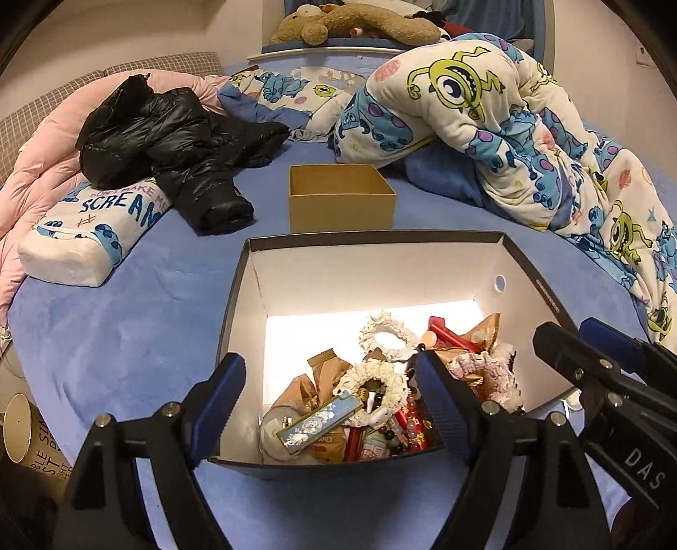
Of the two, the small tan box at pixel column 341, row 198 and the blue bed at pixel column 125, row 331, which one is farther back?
It's the small tan box.
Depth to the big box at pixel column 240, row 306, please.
That's 217 millimeters.
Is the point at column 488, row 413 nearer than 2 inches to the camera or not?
No
